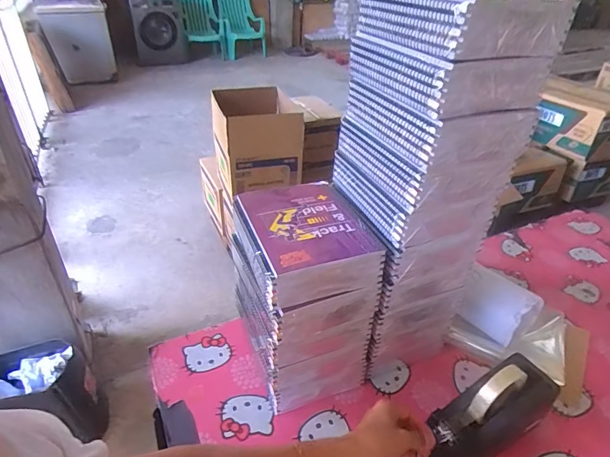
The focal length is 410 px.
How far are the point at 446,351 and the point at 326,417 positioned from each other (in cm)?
25.5

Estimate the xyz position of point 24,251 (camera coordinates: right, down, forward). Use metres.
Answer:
(-0.873, 0.070, 1.273)

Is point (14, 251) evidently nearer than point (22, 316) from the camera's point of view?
Yes

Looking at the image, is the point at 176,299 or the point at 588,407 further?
the point at 176,299

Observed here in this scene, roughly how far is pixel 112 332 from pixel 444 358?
1738 mm

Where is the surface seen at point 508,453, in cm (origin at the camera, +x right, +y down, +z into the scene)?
(29.9, 32.9, 60.0)

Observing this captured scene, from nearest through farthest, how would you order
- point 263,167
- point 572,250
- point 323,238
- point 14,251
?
point 323,238 → point 572,250 → point 14,251 → point 263,167

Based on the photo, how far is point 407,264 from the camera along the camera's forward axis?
55.5cm

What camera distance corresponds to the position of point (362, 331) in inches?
23.92

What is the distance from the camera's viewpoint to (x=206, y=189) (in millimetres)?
2534

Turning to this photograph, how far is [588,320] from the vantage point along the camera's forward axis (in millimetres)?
841

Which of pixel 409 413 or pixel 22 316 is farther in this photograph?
pixel 22 316

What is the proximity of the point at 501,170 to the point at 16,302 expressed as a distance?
1.502m

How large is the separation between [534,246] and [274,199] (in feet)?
2.532

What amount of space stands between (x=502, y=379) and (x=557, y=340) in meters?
0.302

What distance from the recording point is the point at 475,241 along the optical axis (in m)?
0.594

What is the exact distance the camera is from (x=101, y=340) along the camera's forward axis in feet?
6.302

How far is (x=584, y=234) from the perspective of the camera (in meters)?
1.110

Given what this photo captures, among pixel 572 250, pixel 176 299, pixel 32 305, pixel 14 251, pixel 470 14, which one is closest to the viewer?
pixel 470 14

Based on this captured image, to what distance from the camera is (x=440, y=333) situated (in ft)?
2.359

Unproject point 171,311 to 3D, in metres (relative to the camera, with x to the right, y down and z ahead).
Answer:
(-0.677, 0.422, 2.079)

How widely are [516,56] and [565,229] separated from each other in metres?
0.845

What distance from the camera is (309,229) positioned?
55.2cm
